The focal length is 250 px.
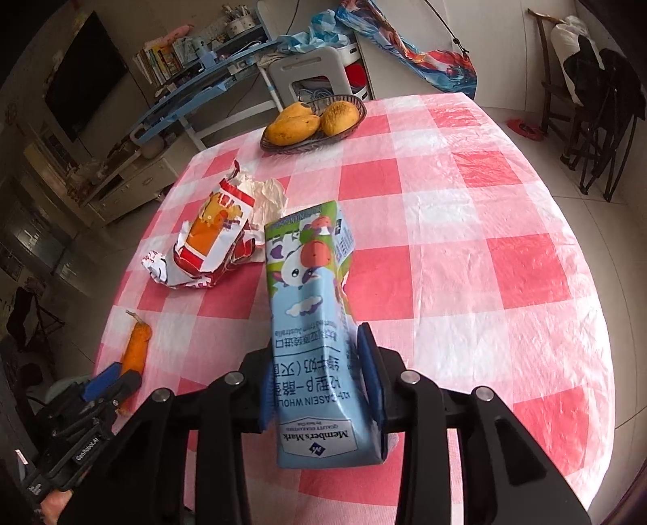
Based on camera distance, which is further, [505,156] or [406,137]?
[406,137]

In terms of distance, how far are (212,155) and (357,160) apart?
276 millimetres

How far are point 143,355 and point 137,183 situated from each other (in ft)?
5.586

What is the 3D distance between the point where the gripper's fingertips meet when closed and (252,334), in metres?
0.060

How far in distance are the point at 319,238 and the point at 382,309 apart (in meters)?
0.063

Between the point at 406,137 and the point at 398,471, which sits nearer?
the point at 398,471

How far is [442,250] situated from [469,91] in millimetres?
1084

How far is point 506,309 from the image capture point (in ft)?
0.374

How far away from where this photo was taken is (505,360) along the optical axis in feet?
0.329

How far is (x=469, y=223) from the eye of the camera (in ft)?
0.501

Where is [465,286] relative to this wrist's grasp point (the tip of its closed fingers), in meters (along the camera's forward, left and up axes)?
(0.003, -0.084, 0.028)

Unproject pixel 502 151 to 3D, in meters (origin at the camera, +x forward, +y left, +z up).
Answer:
(0.177, -0.178, 0.119)

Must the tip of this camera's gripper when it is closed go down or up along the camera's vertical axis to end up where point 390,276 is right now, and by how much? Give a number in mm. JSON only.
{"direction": "up", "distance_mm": 34}

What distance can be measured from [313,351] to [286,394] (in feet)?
0.062

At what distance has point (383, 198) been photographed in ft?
0.630

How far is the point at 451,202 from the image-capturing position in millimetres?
168

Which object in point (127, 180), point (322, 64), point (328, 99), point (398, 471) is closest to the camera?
point (398, 471)

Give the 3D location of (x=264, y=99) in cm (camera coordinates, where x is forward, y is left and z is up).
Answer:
(109.2, 32.2, 93.8)

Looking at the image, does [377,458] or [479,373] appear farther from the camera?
[479,373]

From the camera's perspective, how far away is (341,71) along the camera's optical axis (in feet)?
2.447

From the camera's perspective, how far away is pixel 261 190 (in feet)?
0.620

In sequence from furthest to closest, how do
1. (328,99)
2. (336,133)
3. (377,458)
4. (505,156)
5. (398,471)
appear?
(328,99)
(336,133)
(505,156)
(398,471)
(377,458)

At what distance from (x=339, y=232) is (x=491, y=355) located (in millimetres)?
106

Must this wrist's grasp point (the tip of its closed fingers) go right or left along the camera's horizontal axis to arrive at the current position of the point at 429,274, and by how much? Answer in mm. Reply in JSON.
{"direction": "right", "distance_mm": 65}

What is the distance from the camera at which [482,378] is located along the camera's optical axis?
101 mm

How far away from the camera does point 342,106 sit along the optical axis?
0.248 metres

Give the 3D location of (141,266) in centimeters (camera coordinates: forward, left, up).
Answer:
(26.2, 23.7, 0.6)
